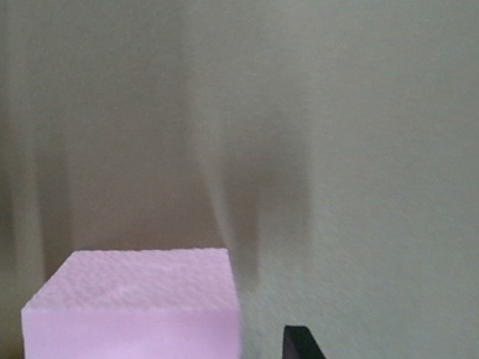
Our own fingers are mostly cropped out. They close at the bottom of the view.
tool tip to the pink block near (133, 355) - 3.5 centimetres
